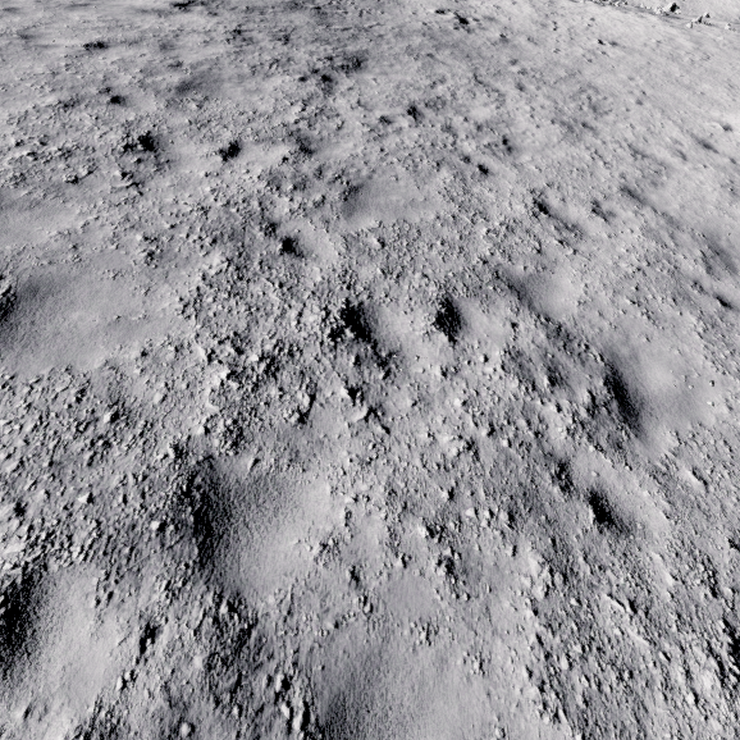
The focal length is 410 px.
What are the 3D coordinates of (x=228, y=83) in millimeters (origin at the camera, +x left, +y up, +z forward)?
(2531, 5148, 7314)

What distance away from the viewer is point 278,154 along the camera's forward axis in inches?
238

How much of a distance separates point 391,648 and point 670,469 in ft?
9.69

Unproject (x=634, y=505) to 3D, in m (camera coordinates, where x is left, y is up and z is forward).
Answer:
(-2.25, -1.14, 3.44)

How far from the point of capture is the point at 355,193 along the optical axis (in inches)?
225

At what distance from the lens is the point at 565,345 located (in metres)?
4.47

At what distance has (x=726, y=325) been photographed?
511 cm

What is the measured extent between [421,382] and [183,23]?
10.3 m

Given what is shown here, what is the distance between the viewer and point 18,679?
7.44ft

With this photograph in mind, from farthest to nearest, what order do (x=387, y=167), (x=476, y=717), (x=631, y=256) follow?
1. (x=387, y=167)
2. (x=631, y=256)
3. (x=476, y=717)

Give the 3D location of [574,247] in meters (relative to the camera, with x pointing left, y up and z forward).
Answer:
(-2.93, 1.76, 5.73)

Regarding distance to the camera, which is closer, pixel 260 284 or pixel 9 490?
pixel 9 490

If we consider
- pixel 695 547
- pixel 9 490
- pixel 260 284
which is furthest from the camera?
pixel 260 284

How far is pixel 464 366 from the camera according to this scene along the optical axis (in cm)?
406

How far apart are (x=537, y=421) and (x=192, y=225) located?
4287 mm

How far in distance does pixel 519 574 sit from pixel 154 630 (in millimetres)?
2397

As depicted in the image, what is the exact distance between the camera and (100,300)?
3.85 m

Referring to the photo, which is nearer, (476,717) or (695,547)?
(476,717)

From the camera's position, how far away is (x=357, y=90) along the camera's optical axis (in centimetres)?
823

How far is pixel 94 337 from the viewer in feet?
11.8

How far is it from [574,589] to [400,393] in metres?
2.00

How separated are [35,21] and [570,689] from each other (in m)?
12.2

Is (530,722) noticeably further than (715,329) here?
No
